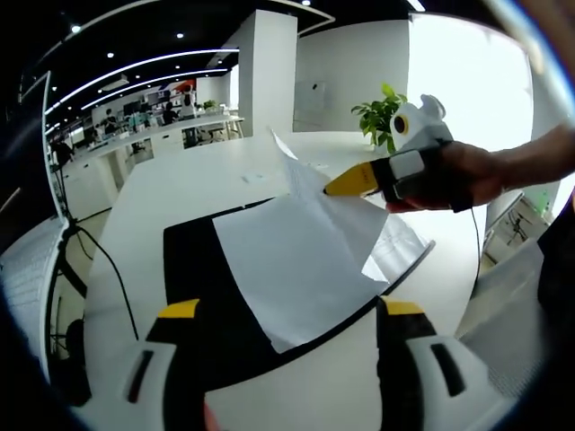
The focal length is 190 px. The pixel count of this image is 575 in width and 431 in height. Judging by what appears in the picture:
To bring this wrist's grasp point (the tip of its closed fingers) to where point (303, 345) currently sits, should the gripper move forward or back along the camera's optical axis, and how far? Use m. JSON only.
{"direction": "forward", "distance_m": 0.066}

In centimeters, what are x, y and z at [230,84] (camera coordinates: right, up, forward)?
(-213.2, 468.6, 537.8)

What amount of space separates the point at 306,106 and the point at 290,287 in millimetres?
3602

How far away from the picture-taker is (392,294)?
235 mm

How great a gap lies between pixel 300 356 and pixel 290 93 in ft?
10.59

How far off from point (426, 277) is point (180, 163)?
0.87m

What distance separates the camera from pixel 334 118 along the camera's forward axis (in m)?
2.82

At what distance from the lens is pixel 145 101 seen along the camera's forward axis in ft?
9.66

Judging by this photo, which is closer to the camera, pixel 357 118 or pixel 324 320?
pixel 324 320

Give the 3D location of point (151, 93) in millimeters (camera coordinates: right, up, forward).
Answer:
(-3362, 2952, 2933)

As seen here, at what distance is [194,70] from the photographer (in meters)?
4.53

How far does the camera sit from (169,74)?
13.355 ft

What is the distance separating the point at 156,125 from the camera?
7.352 feet

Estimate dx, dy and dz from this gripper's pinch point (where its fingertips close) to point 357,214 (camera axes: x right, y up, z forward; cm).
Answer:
(5.7, 6.0, 4.9)

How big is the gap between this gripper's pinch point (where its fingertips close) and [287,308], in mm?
120

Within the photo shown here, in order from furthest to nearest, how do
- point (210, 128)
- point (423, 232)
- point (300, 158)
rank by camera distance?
point (210, 128) → point (300, 158) → point (423, 232)

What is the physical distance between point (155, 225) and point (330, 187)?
1.256ft

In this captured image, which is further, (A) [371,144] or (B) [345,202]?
(A) [371,144]

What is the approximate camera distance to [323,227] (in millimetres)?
348

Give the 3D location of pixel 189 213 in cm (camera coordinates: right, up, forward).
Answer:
(-22.8, 0.5, 38.7)

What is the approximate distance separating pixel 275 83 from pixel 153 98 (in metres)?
3.28

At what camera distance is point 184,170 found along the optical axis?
61.1 cm

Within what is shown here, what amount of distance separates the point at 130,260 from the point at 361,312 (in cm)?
40.0

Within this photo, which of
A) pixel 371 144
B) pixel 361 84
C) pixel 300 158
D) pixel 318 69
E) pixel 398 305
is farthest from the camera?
pixel 318 69

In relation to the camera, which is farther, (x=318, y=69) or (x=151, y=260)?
(x=318, y=69)

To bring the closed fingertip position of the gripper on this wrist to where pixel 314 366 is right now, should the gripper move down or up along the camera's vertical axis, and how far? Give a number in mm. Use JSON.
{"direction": "down", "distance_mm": 109}

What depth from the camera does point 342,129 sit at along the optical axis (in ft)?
9.16
